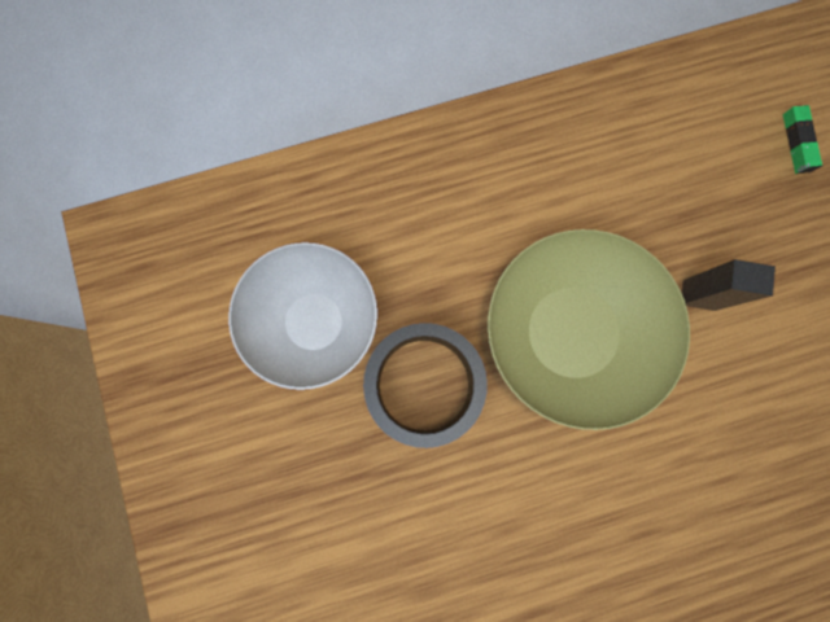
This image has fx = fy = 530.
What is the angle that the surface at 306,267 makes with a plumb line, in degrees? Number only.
39
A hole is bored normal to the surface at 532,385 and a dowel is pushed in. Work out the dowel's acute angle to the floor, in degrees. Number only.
48
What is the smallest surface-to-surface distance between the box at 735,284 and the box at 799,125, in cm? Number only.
13
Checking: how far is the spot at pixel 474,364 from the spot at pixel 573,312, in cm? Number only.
11
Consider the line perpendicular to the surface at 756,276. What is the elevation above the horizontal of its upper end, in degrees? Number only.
90
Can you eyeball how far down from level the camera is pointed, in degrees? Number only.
82
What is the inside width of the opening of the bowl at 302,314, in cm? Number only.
11
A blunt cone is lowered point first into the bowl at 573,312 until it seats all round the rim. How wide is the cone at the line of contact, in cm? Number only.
16
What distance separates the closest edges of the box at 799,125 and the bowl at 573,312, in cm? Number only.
18
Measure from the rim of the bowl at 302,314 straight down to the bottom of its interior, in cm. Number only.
4
